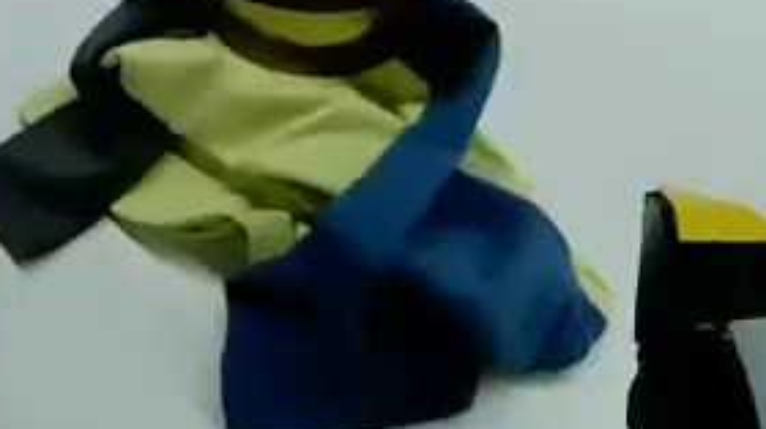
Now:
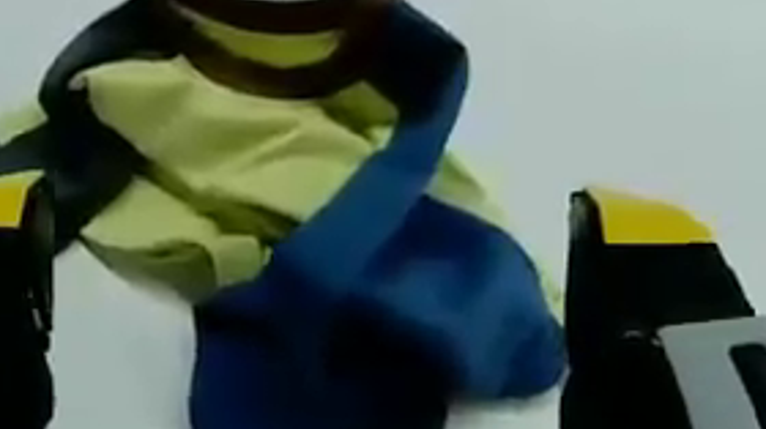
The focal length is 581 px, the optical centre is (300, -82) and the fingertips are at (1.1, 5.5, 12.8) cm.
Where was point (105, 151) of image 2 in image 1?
[133, 129]
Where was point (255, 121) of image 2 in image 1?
[286, 98]
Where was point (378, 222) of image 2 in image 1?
[412, 196]
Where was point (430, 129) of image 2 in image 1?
[462, 105]
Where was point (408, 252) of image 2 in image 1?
[442, 226]
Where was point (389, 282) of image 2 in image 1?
[424, 255]
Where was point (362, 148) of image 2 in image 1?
[394, 124]
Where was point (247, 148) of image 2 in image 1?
[278, 125]
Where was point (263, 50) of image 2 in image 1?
[294, 28]
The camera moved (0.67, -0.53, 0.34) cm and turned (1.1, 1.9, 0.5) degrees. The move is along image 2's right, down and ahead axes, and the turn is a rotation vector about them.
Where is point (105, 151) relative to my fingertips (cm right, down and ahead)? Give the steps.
Same point in image 1: (133, 129)
Lens distortion: too large to triangulate
Depth by eye ≈ 27.8 cm
Right of the camera ≈ -10.3 cm
Down from the camera ≈ 12.4 cm
Offset = (right, down, depth) - fingertips = (-10.3, 12.4, 27.8) - (1.1, 5.5, 12.8) = (-11.4, 6.9, 15.0) cm
Would the fingertips close on that exact spot? no
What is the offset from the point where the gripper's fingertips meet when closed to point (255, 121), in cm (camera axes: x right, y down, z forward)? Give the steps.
Same point in image 1: (286, 98)
Lens distortion: too large to triangulate
Depth by eye ≈ 27.7 cm
Right of the camera ≈ -2.2 cm
Down from the camera ≈ 10.2 cm
Offset = (right, down, depth) - fingertips = (-2.2, 10.2, 27.7) - (1.1, 5.5, 12.8) = (-3.3, 4.7, 14.9) cm
Would the fingertips close on that exact spot? no
